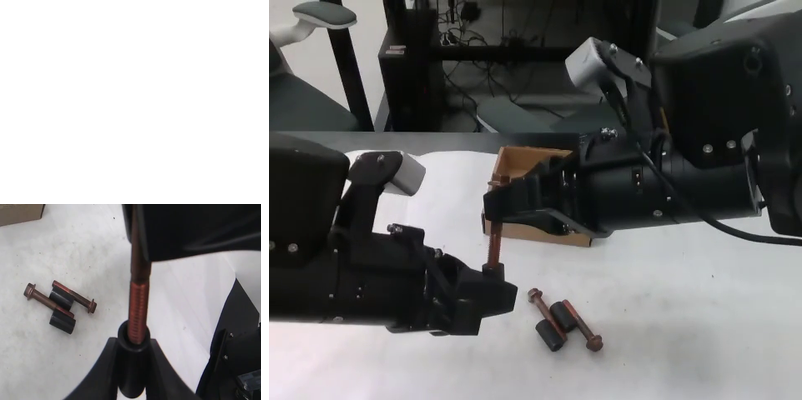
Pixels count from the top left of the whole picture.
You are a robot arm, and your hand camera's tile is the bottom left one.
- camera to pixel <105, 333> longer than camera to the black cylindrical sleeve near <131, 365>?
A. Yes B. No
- A
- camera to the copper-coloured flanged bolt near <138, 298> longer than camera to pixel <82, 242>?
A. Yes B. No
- B
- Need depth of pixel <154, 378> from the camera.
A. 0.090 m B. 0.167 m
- A
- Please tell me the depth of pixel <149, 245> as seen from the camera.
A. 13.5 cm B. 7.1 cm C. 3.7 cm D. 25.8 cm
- B
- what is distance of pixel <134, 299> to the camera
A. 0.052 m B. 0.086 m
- B
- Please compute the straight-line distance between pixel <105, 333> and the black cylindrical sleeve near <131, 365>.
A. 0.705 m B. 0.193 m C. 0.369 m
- B
